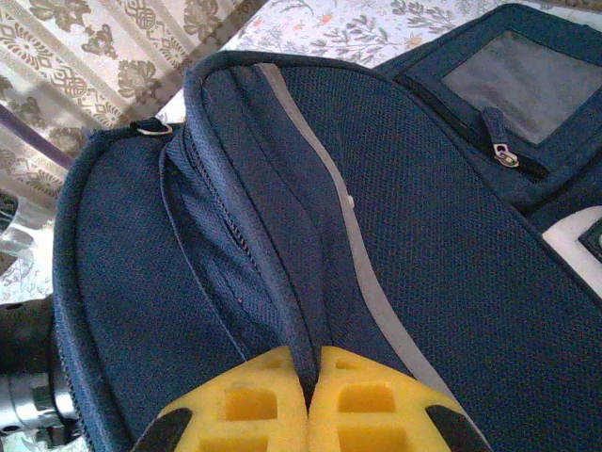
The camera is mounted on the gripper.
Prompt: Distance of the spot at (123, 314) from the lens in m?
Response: 0.111

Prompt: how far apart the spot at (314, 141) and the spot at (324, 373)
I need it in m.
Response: 0.114

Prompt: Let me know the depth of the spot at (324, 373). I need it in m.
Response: 0.075

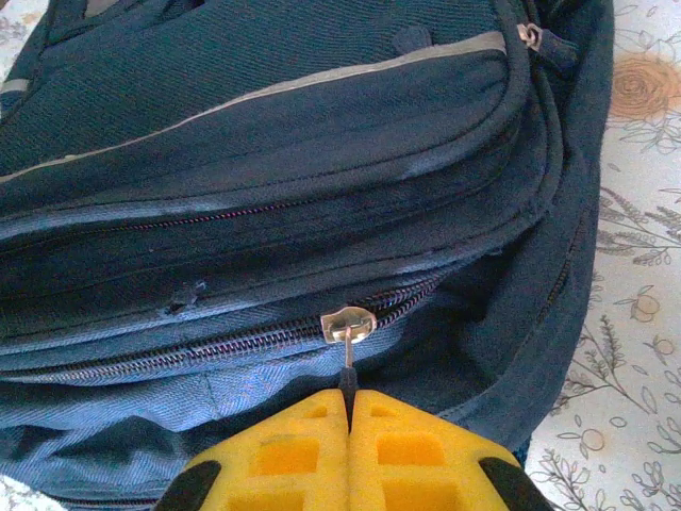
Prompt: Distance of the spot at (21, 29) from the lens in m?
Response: 0.440

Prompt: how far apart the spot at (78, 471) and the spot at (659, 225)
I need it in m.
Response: 0.270

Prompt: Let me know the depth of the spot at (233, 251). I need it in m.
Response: 0.123

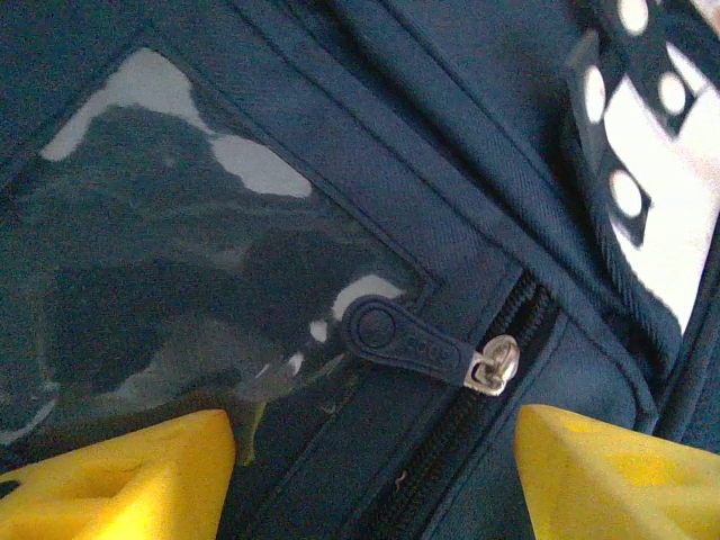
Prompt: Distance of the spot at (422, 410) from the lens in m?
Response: 0.108

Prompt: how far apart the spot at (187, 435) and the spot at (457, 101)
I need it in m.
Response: 0.101

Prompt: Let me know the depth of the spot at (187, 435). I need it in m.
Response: 0.078

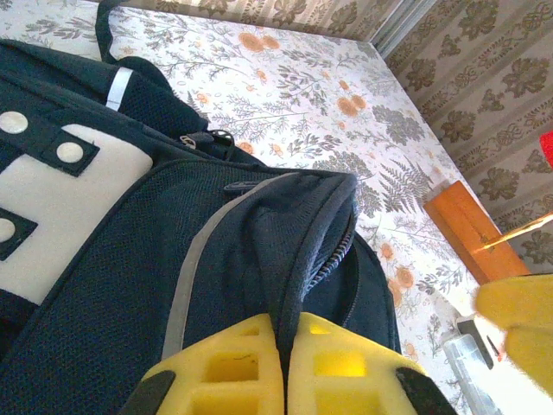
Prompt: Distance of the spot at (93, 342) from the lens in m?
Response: 0.155

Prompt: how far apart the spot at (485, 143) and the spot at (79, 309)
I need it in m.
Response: 0.729

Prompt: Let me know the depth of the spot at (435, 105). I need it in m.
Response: 0.717

